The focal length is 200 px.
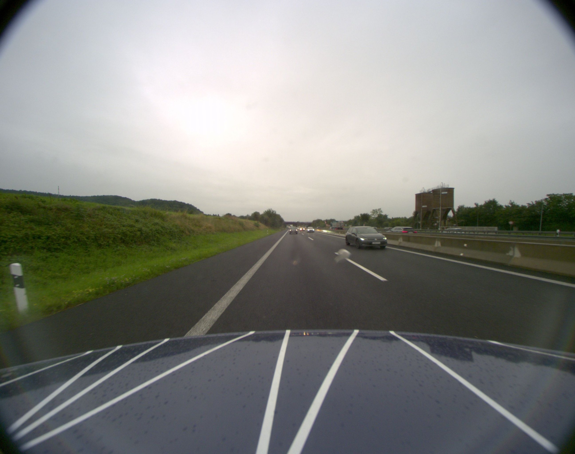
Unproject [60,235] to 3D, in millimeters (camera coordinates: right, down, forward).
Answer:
(-9246, 263, 8185)

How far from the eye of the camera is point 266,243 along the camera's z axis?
67.8 feet

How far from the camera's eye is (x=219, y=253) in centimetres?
1330

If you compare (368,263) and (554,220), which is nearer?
(368,263)

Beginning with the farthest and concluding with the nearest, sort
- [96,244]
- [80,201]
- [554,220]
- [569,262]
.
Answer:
[554,220] > [80,201] > [96,244] > [569,262]

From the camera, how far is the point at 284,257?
10.9m

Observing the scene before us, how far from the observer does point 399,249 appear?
41.7 ft

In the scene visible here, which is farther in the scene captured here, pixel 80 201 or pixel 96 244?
pixel 80 201

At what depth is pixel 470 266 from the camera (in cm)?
756

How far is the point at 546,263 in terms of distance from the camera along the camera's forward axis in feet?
19.4

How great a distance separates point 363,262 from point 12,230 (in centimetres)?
1333

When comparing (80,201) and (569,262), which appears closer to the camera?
(569,262)

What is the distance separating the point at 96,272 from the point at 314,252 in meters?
10.2

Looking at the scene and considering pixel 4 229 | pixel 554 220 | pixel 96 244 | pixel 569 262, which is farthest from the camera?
pixel 554 220

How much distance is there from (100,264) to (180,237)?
812 cm

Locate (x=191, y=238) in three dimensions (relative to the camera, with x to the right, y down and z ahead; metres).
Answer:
(-8.33, 0.76, 17.33)

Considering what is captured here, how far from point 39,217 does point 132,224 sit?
4.50 meters

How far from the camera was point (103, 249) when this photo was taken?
31.1 feet

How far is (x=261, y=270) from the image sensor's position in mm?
7919

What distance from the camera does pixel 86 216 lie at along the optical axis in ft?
35.1

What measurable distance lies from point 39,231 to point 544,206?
87565mm

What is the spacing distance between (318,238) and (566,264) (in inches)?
847

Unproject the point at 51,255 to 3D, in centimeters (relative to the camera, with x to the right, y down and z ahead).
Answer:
(-901, 99, 767)
